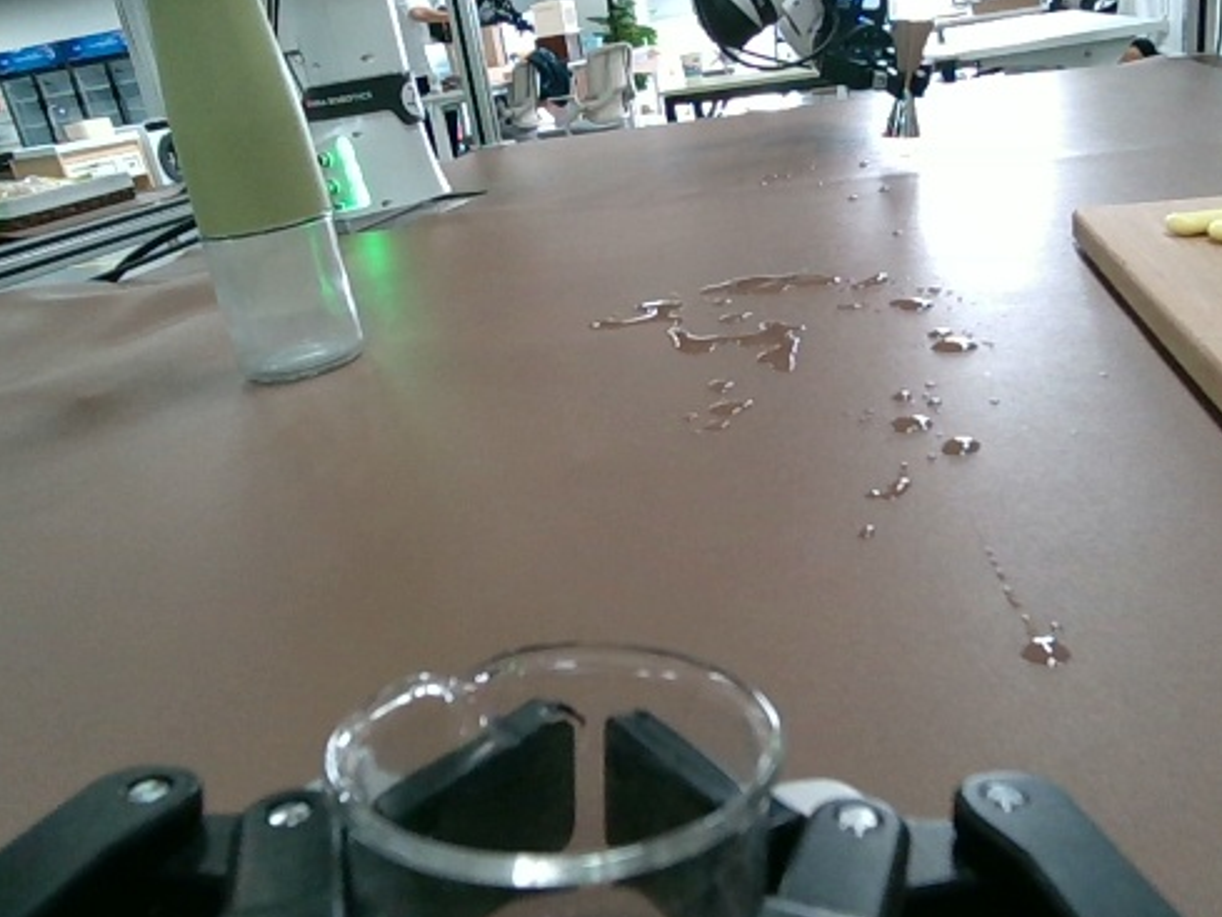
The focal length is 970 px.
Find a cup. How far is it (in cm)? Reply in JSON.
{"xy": [553, 810], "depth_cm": 13.3}
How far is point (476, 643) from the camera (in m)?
0.27
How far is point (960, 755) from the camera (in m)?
0.20
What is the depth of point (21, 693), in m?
0.28
